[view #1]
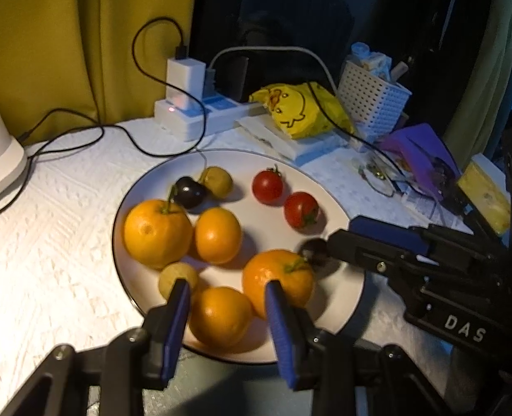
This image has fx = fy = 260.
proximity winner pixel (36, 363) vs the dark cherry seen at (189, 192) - pixel (36, 363)
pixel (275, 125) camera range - 30.8 centimeters
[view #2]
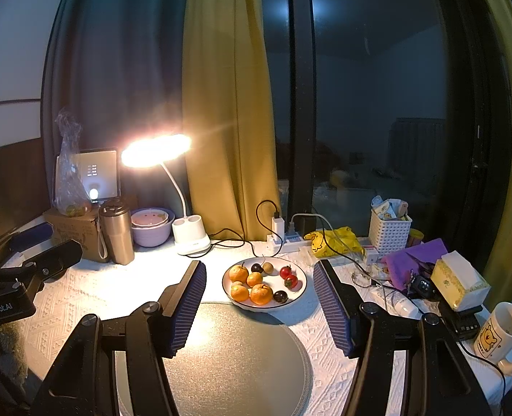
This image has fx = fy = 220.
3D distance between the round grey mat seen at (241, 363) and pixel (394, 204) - 52.5 centimeters
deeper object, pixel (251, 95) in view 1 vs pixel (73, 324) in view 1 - pixel (251, 95) in view 1
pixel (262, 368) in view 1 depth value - 12.9 centimeters
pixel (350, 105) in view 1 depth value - 38.9 centimeters
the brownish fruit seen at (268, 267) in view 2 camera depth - 50.0 centimeters
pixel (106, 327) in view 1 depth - 12.0 centimeters
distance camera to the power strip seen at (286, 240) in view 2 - 61.9 centimeters
